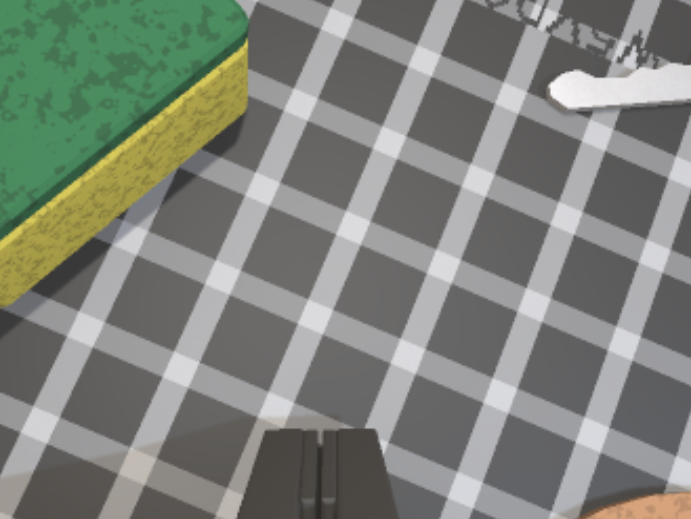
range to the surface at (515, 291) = 18 cm
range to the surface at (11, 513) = 16 cm
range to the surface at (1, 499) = 16 cm
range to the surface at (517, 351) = 17 cm
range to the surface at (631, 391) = 17 cm
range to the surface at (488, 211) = 18 cm
